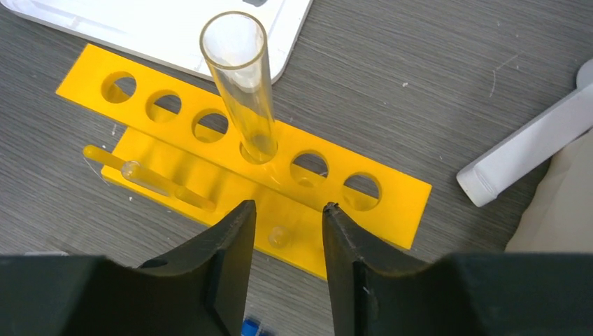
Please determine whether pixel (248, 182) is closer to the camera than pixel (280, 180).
nope

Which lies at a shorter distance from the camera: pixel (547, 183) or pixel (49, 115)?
pixel (547, 183)

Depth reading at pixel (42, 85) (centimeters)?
28.4 cm

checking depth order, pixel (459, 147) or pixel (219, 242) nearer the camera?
pixel (219, 242)

